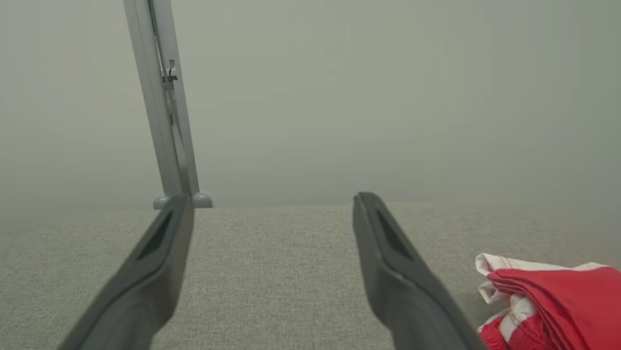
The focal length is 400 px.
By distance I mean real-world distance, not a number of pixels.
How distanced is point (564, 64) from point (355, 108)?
335 millimetres

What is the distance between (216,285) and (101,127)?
51.3 cm

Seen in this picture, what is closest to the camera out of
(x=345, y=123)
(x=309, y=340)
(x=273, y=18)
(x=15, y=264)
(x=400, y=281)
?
(x=400, y=281)

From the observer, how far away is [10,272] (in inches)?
13.73

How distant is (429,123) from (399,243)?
2.160 ft

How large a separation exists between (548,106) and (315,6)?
1.385 ft

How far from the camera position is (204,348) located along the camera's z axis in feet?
0.90

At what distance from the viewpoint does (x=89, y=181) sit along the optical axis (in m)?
0.75

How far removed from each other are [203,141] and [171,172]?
94 millimetres

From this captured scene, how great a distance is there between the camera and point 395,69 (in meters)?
0.68

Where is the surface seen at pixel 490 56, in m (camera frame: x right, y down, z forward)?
(0.287, -0.191, 0.667)

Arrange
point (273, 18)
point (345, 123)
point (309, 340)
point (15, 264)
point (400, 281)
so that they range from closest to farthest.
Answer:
point (400, 281) → point (309, 340) → point (15, 264) → point (273, 18) → point (345, 123)

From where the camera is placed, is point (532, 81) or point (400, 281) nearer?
point (400, 281)

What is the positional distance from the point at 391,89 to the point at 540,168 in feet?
1.01

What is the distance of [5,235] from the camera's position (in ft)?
1.38

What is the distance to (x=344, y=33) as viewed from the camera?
651 millimetres

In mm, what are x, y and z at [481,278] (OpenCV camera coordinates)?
(145, 89, 357)

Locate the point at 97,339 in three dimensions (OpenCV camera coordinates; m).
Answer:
(-0.034, 0.027, 0.061)

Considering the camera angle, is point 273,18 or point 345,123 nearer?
point 273,18

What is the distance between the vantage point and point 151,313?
7.4 cm

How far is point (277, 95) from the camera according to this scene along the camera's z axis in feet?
2.28

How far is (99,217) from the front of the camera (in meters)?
0.47

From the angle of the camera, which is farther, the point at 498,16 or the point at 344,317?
the point at 498,16
